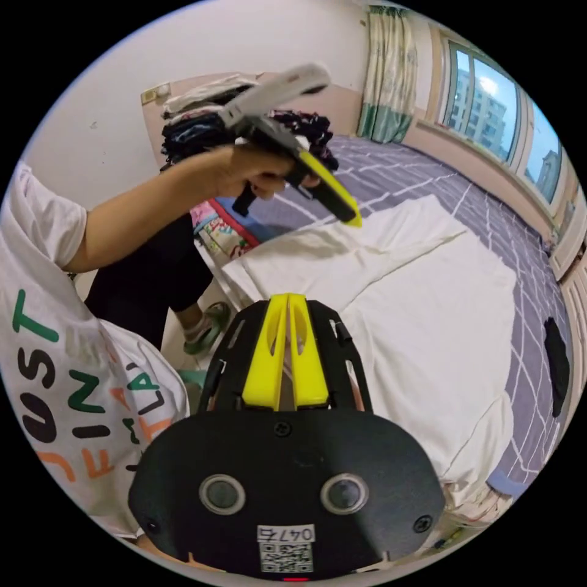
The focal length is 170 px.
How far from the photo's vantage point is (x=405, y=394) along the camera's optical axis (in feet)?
0.664

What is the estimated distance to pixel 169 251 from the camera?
1.308 ft

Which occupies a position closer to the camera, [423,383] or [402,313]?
[423,383]

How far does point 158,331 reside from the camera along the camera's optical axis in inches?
16.14

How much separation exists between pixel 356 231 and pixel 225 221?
34.5 centimetres

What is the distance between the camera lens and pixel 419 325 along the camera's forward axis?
0.844 ft

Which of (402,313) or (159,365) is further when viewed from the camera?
(159,365)

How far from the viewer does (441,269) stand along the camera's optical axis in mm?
338

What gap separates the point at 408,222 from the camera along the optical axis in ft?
1.401

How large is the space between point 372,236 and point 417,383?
0.329 metres

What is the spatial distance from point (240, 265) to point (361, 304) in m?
0.228

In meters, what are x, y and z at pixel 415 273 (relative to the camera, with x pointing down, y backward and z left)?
(-0.049, -0.323, -0.266)

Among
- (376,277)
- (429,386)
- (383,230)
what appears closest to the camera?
(429,386)

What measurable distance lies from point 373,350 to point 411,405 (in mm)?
114

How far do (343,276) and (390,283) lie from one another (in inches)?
3.82

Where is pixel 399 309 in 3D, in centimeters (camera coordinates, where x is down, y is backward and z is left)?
(2.3, -27.1, -18.5)

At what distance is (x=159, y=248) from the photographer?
366mm

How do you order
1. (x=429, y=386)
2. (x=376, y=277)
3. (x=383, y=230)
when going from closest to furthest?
(x=429, y=386) → (x=376, y=277) → (x=383, y=230)

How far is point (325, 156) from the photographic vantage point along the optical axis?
25.73 inches

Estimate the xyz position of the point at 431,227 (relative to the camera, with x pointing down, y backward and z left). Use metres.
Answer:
(-0.219, -0.416, -0.436)

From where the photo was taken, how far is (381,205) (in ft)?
1.637

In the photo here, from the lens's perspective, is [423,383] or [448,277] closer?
[423,383]

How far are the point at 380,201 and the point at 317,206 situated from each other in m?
0.263
